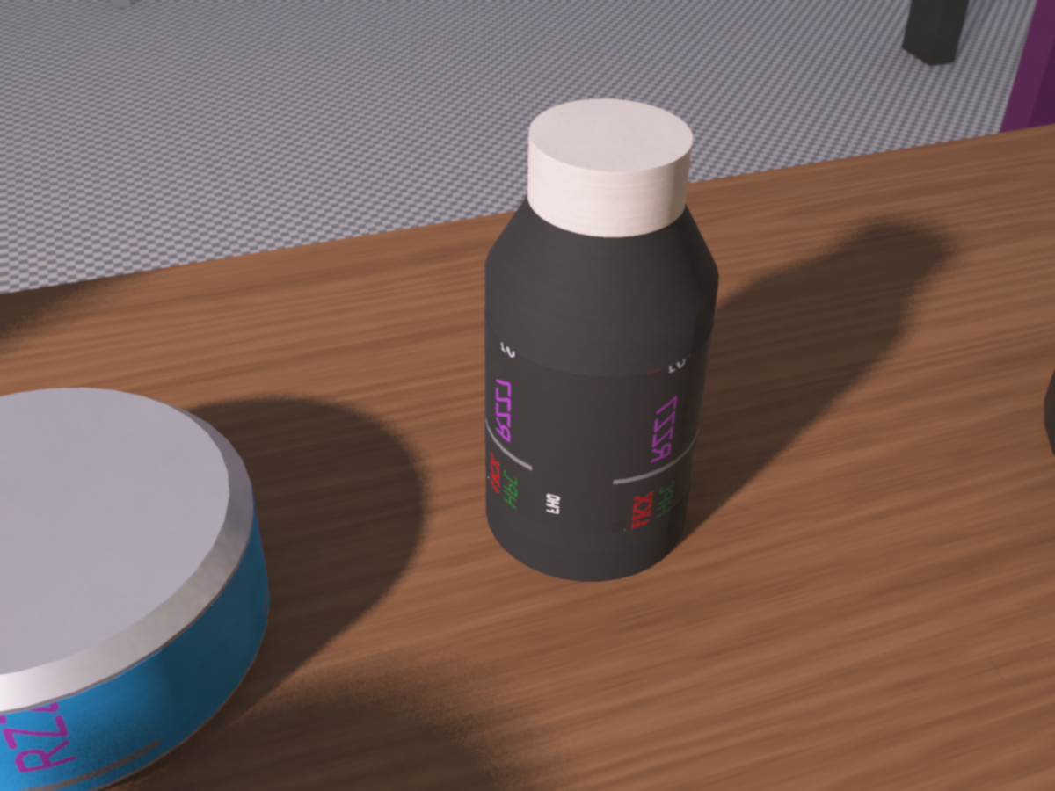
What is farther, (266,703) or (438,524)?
(438,524)

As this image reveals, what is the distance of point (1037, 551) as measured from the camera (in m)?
0.266

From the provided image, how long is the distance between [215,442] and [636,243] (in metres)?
0.094

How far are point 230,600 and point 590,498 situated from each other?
74 mm

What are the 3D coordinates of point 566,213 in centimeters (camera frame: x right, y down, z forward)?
(0.7, -3.3, 21.2)

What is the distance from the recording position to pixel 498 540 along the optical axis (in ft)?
0.869

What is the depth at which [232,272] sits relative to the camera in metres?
0.351

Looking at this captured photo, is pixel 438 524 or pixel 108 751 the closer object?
pixel 108 751

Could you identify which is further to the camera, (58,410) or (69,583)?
(58,410)

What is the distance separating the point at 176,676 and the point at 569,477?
83 mm

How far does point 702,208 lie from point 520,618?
0.186m

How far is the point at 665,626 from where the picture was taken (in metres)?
0.247

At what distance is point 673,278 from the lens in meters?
0.218

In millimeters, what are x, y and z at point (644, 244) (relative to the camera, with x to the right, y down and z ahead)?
(21, -27, 214)

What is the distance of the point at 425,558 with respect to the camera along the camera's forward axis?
26.1 cm

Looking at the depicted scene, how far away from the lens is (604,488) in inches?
9.41

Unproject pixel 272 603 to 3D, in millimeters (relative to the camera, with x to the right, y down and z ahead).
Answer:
(-54, 44, 250)

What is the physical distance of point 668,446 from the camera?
23.9cm

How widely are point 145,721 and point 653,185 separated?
0.130m

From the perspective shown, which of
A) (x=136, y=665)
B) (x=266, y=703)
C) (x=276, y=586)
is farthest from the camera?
(x=276, y=586)

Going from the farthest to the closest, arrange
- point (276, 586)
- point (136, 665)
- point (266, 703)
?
point (276, 586)
point (266, 703)
point (136, 665)

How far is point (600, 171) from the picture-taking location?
0.204 m

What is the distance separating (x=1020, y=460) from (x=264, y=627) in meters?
0.185
